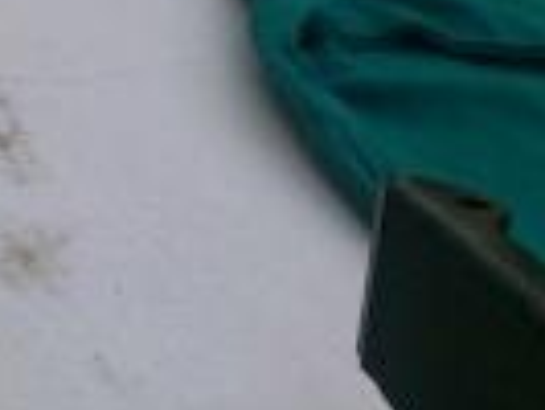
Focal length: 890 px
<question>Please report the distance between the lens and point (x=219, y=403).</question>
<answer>15.7 centimeters</answer>
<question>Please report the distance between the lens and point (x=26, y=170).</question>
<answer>19.3 centimeters</answer>
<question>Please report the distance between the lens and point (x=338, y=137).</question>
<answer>21.5 centimeters</answer>
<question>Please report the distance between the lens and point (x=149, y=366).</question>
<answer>15.9 centimeters</answer>
